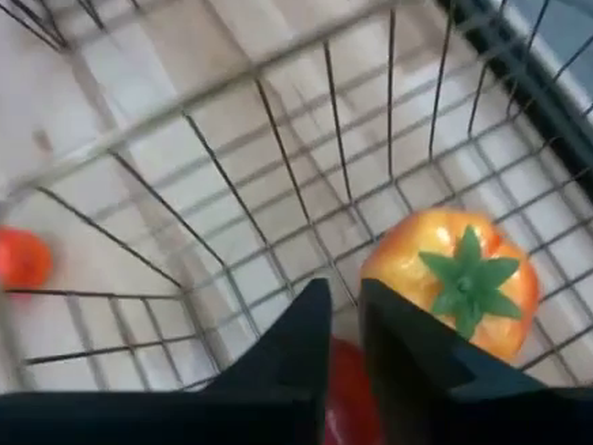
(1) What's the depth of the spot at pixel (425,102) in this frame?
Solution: It's about 0.286 meters away.
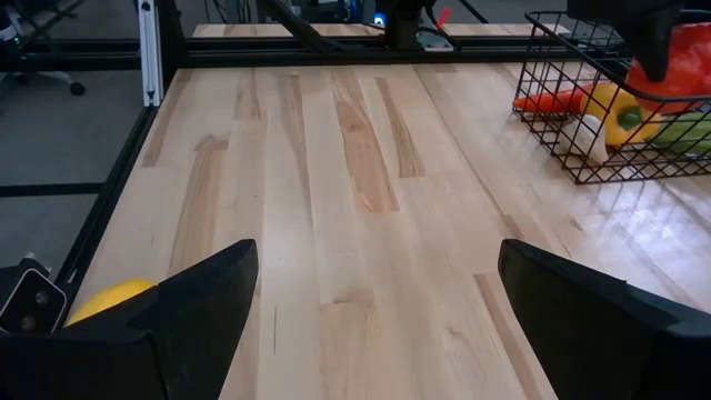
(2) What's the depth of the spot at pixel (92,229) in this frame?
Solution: It's about 0.322 meters away.
